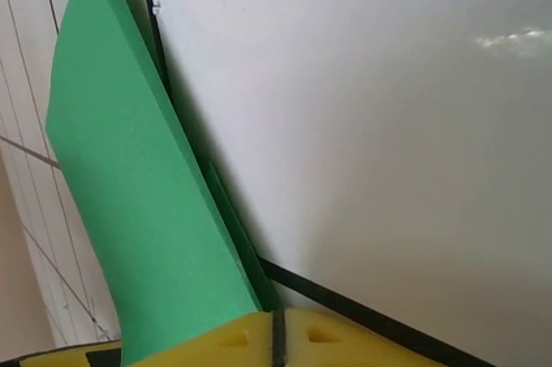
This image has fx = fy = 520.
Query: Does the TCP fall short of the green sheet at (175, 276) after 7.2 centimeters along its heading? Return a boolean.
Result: False
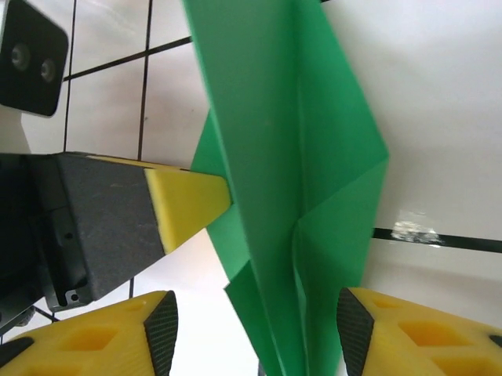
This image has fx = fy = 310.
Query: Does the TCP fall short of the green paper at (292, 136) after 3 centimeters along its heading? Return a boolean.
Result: True
